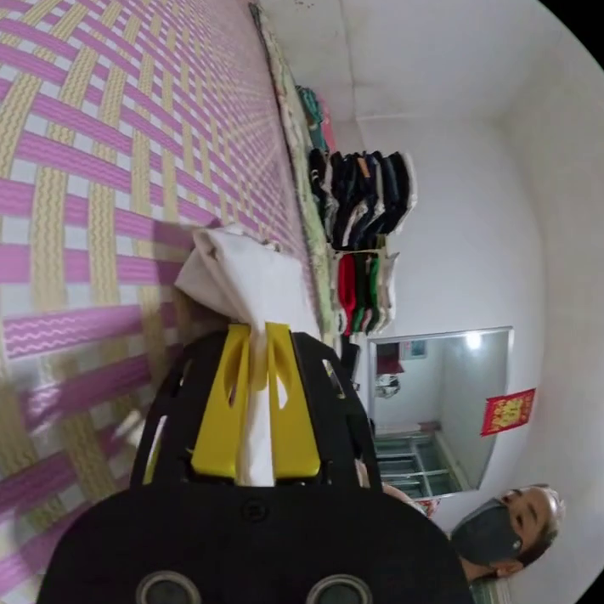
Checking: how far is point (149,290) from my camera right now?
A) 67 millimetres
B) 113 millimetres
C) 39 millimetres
B) 113 millimetres
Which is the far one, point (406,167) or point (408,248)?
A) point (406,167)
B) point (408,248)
B) point (408,248)
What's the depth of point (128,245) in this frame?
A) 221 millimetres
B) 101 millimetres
B) 101 millimetres
